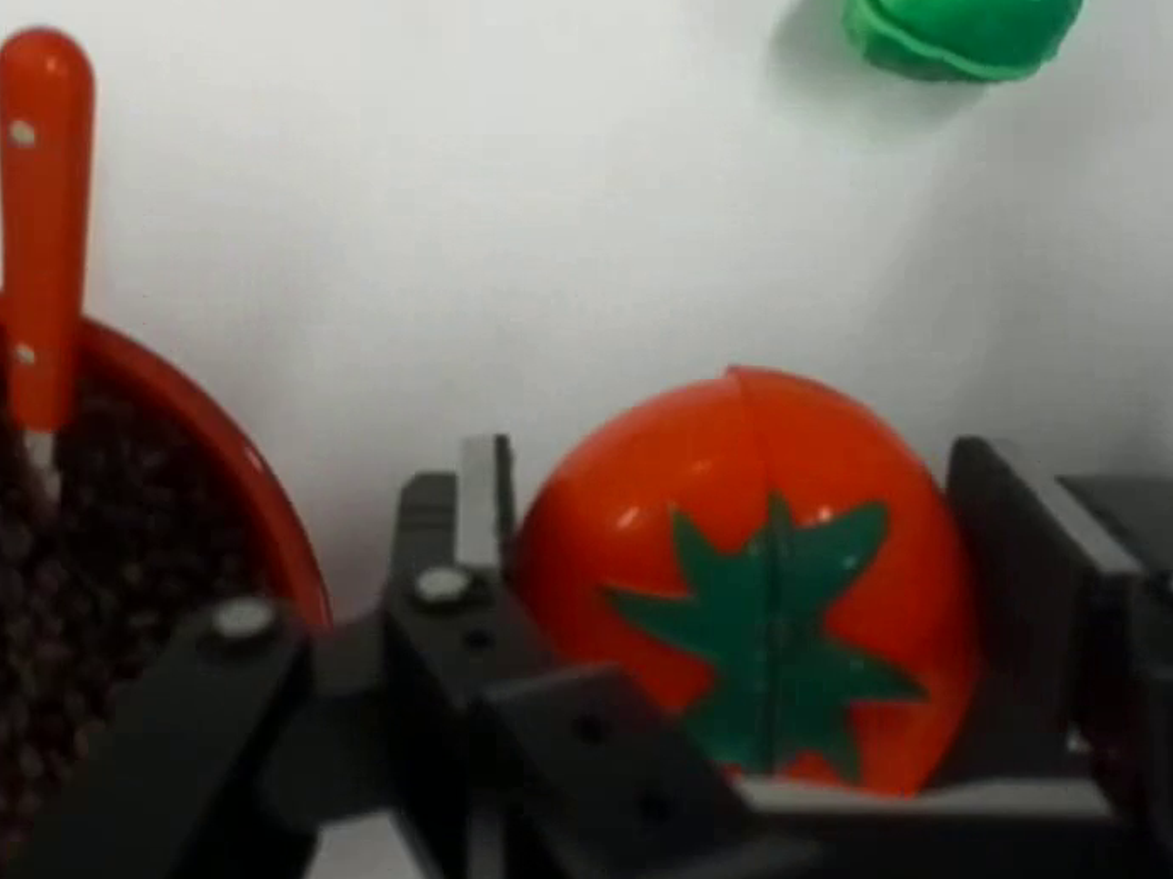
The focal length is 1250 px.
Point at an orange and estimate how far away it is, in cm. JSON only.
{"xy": [820, 487], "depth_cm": 14.4}
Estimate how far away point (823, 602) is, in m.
0.141
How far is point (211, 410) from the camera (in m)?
0.261
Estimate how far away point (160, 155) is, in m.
0.309
